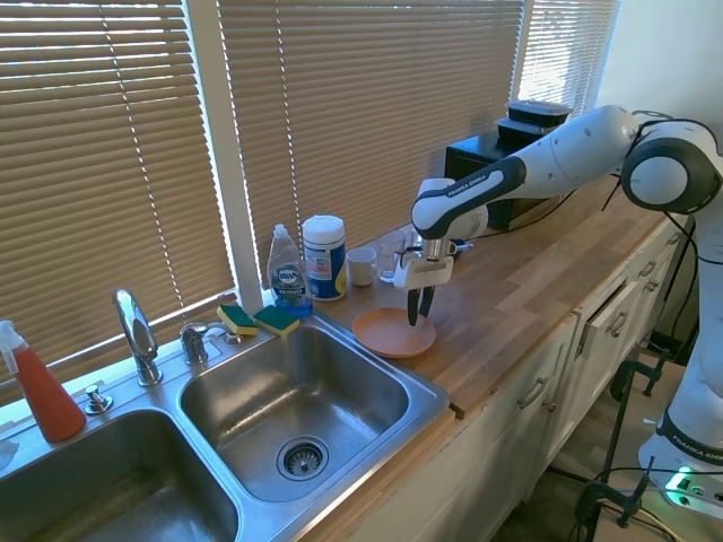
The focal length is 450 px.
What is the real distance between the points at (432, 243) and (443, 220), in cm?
14.9
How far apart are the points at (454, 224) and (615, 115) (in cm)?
32.4
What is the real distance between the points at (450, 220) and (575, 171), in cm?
23.4
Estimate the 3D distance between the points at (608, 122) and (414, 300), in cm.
54.0
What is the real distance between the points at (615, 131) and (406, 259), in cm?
46.6
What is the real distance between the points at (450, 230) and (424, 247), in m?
0.128
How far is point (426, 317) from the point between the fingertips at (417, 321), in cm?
2.5
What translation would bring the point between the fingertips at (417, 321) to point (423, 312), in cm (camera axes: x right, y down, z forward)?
1.5, -2.1, 1.1
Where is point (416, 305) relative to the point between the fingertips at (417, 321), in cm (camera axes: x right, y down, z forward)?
-0.8, -4.2, -4.1
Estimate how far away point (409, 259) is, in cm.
100.4
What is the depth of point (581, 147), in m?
0.729
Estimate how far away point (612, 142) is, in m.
0.704
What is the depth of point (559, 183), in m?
0.779
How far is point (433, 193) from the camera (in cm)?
90.2
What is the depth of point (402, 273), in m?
1.008
